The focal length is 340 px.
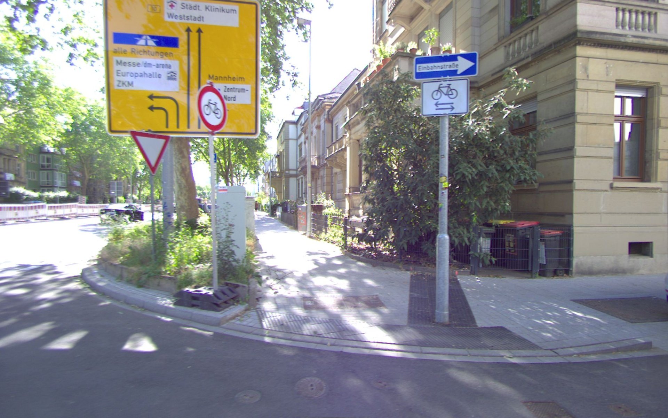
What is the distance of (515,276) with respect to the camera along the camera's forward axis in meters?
6.79

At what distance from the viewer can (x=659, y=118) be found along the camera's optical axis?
299 inches

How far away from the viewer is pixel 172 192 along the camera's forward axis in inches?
439

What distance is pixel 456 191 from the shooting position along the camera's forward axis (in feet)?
23.7

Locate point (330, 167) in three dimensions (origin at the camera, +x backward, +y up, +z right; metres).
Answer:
(-28.86, 3.60, -0.53)

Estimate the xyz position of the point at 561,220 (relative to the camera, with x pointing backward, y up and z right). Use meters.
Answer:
(-7.37, -0.19, 4.84)

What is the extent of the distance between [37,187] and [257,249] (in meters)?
76.9

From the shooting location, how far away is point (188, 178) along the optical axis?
11.3 meters

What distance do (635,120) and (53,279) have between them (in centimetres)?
1274

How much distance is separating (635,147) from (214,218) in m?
9.29

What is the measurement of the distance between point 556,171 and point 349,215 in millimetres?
7884

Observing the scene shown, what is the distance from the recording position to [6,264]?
786cm

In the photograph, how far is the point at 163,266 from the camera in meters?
5.65

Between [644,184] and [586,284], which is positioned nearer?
[586,284]

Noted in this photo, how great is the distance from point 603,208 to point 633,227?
78 centimetres

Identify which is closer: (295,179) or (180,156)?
(180,156)

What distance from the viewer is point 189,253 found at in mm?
6541

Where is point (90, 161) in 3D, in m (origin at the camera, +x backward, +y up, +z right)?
(-67.80, 9.42, -48.74)

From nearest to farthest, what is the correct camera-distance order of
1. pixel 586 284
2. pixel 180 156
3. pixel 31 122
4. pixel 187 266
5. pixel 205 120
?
pixel 205 120
pixel 187 266
pixel 586 284
pixel 180 156
pixel 31 122

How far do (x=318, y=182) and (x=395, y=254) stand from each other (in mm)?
23602

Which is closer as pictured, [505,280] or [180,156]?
[505,280]

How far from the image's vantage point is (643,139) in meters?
7.75

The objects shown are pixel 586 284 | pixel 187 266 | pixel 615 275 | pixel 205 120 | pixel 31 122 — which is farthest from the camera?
pixel 31 122
